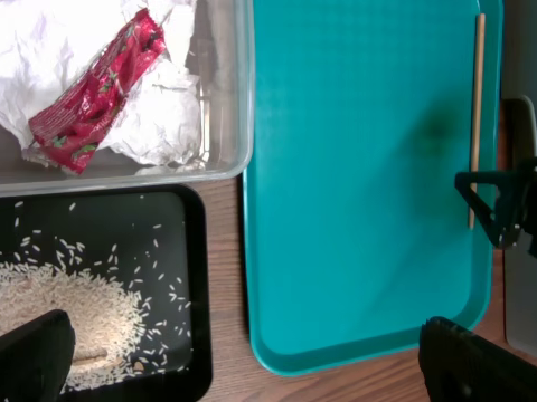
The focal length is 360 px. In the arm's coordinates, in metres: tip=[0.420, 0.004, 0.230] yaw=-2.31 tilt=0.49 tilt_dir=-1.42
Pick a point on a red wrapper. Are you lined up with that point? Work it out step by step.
Red wrapper: pixel (69, 127)
Going straight down, the gripper lands at: (162, 219)
Gap right in the picture: about -0.064 m
Gap up in the picture: about 0.070 m
Picture right, in the arm's axes = (cos(yaw), sin(yaw)) = (cos(-2.31), sin(-2.31)) = (-0.674, -0.739)
Picture up, in the arm's axes = (-sin(yaw), cos(yaw)) = (0.739, -0.674)
Move = gap right * picture right + gap up * picture up = -0.064 * (-0.674, -0.739) + 0.070 * (0.739, -0.674) = (0.095, 0.000) m
New position = tip + move = (0.420, 0.004) + (0.095, 0.000) = (0.515, 0.004) m
Distance to move = sqrt(0.095^2 + 0.000^2) = 0.095 m
Lined up (within 0.02 m)? 0.095 >= 0.02, so no
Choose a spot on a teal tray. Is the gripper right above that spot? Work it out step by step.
Teal tray: pixel (367, 258)
Going straight down, the gripper lands at: (162, 219)
Gap right in the picture: about 0.215 m
Gap up in the picture: about -0.049 m
Picture right, in the arm's axes = (cos(yaw), sin(yaw)) = (cos(-2.31), sin(-2.31)) = (-0.674, -0.739)
Picture up, in the arm's axes = (-sin(yaw), cos(yaw)) = (0.739, -0.674)
Move = gap right * picture right + gap up * picture up = 0.215 * (-0.674, -0.739) + (-0.049) * (0.739, -0.674) = (-0.181, -0.126) m
New position = tip + move = (0.420, 0.004) + (-0.181, -0.126) = (0.239, -0.122) m
Distance to move = sqrt((-0.181)^2 + (-0.126)^2) = 0.221 m
Lined up (within 0.02 m)? 0.221 >= 0.02, so no
